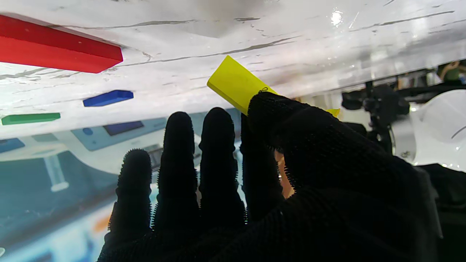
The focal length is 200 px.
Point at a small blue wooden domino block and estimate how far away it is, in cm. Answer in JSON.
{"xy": [117, 95], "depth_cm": 17.0}
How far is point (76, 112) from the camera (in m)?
0.23
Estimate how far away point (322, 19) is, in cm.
10.8
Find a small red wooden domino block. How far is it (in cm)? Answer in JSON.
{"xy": [38, 46], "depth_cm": 6.6}
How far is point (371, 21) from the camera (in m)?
0.12
